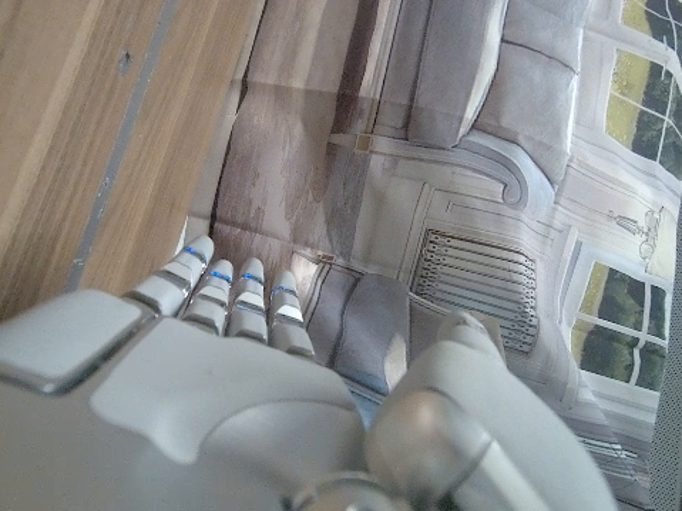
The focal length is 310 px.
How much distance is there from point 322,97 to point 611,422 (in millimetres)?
701

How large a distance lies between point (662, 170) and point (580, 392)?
1.327ft

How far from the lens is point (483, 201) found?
51.2 centimetres

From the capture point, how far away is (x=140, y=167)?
0.935ft

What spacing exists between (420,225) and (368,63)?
0.259 metres

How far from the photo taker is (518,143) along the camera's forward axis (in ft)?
1.740

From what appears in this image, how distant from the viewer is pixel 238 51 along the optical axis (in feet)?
1.754

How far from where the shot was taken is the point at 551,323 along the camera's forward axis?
1.761ft

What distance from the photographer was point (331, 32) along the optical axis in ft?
1.780

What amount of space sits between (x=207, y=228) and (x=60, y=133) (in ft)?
1.110

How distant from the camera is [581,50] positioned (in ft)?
1.972

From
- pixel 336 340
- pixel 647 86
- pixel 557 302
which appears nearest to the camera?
pixel 336 340

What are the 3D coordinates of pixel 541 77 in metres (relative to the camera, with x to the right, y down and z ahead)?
(0.317, -0.265, 0.565)

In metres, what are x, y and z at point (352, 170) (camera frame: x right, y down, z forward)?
(0.015, -0.131, 0.533)

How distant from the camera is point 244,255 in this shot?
50.8cm

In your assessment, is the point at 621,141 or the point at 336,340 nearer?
the point at 336,340

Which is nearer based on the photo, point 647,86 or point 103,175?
point 103,175

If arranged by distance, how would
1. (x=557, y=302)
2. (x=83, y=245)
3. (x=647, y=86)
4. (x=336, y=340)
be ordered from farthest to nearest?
(x=647, y=86)
(x=557, y=302)
(x=336, y=340)
(x=83, y=245)

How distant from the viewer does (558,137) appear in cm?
55.5

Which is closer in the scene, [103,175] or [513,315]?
[103,175]

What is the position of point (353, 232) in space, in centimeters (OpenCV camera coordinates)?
(1.8, -3.5, 54.0)

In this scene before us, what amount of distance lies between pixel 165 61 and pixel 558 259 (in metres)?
0.616

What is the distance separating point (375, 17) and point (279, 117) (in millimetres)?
217
